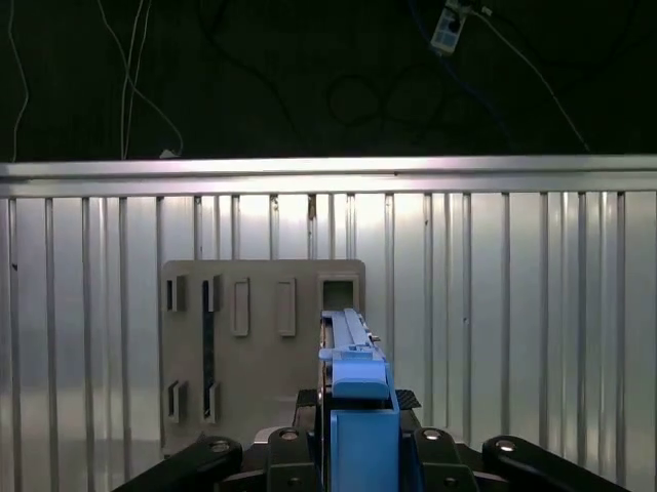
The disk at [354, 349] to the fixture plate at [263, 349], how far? 28.0 cm
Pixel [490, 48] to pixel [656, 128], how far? 56.0 cm
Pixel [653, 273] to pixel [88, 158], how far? 142.2 cm
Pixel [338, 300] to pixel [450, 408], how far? 16.4 cm
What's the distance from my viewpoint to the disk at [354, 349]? 15.4 cm
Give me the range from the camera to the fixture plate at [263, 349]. 41.6 cm
